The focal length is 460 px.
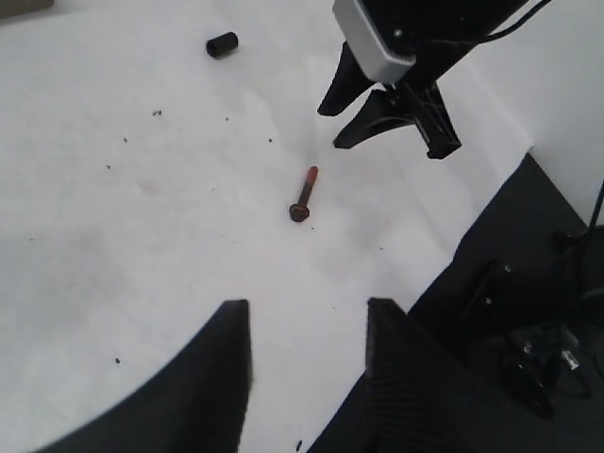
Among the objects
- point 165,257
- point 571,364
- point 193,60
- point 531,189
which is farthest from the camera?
point 531,189

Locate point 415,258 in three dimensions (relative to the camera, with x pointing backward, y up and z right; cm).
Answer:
(-52.7, -5.9, 12.8)

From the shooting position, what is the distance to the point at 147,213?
1.249 feet

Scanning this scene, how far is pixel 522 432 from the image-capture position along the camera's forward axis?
0.207 ft

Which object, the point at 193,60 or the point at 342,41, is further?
the point at 342,41

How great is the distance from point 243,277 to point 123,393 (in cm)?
12.7

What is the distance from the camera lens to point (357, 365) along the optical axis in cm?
42.4

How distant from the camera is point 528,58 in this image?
0.738 metres

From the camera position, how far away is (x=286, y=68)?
55.0 cm

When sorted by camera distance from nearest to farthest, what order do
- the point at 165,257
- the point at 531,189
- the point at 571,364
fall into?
the point at 165,257
the point at 571,364
the point at 531,189

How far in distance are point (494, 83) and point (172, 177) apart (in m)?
0.610

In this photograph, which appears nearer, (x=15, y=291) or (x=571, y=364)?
(x=15, y=291)

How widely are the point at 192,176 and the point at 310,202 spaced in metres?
0.125

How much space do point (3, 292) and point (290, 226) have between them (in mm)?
237

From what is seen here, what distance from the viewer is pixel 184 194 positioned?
40.6 cm

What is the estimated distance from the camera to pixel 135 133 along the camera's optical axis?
0.407 metres

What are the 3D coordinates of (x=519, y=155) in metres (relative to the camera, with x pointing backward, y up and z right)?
(-0.763, 0.083, 0.352)

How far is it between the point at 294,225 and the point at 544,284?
0.903 feet

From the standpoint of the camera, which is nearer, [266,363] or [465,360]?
[266,363]

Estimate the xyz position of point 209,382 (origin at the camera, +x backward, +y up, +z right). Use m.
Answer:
(-0.079, -0.030, -0.016)

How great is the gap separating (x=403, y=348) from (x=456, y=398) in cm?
1.7

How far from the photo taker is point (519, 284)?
1.722ft

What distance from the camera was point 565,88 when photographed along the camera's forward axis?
0.724 metres
